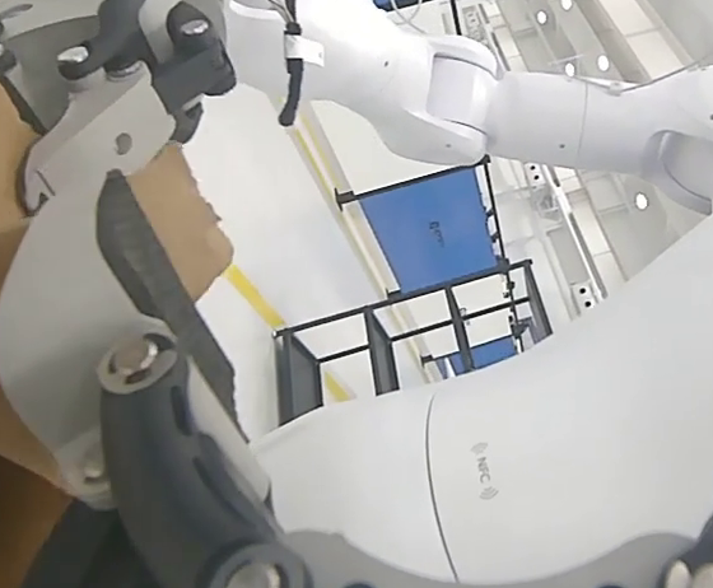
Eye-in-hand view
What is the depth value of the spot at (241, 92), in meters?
2.98 meters

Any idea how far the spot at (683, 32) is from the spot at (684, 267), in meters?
5.99 meters

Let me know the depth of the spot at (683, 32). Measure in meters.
5.07 meters

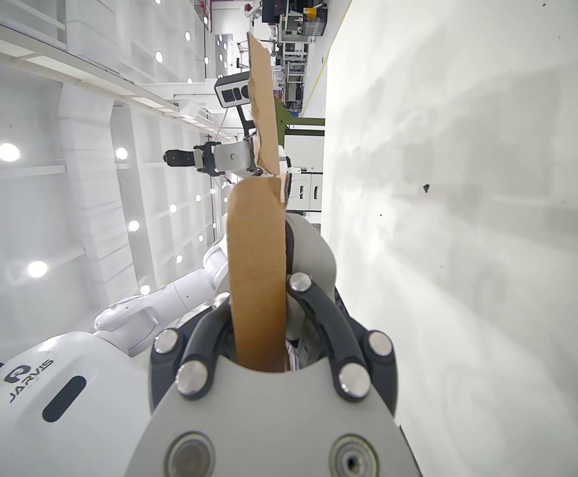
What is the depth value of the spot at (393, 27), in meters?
0.24 meters

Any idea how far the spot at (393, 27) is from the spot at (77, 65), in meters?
4.48 meters

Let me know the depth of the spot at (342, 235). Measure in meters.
0.46 meters

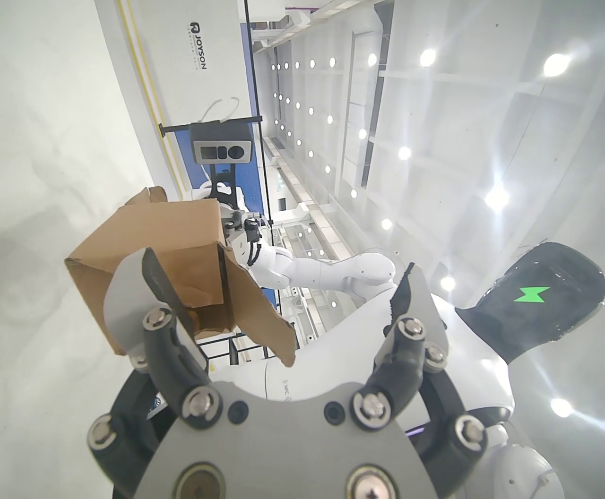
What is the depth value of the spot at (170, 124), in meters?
2.52 meters

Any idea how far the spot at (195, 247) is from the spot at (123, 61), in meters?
2.91 meters

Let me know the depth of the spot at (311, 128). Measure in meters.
6.76 meters

